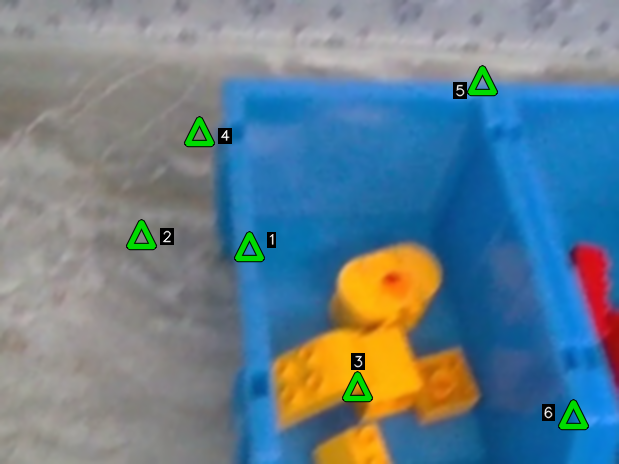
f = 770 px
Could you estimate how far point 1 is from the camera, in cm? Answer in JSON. {"value_cm": 35.4}
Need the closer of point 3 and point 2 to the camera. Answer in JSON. {"value": "point 3"}
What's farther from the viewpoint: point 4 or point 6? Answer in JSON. {"value": "point 4"}
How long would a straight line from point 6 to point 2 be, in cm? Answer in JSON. {"value_cm": 27.9}
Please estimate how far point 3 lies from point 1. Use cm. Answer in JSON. {"value_cm": 10.0}
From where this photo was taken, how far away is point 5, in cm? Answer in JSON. {"value_cm": 60.7}
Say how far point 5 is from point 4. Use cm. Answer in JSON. {"value_cm": 23.2}
